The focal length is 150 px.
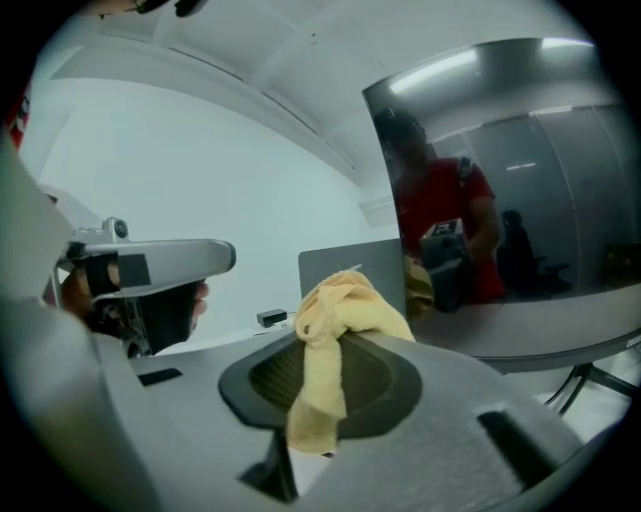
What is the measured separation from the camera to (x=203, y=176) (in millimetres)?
893

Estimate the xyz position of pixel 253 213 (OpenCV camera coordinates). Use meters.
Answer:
(-0.563, -0.331, 1.195)

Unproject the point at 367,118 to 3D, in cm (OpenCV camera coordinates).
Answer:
(83.0, -239.6, 210.0)

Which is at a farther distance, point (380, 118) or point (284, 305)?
point (284, 305)

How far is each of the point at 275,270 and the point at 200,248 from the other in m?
1.224

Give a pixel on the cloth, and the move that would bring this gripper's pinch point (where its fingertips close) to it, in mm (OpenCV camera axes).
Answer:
[339,321], offset (18, -13, -23)

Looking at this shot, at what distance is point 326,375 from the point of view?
3.18 inches

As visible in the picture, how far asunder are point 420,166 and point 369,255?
21.2 centimetres

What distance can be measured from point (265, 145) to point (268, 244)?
3.624 feet

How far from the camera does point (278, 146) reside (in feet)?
4.990

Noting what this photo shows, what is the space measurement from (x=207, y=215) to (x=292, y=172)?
3.631ft

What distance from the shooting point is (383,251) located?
0.305 m

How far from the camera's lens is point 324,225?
76.14 inches

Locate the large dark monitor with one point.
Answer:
(511, 180)

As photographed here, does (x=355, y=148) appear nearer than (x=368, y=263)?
No

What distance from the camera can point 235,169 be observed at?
1098 millimetres

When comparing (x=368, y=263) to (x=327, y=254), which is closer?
(x=368, y=263)

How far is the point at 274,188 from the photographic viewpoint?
140.6cm

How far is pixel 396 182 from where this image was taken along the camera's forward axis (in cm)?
15.6
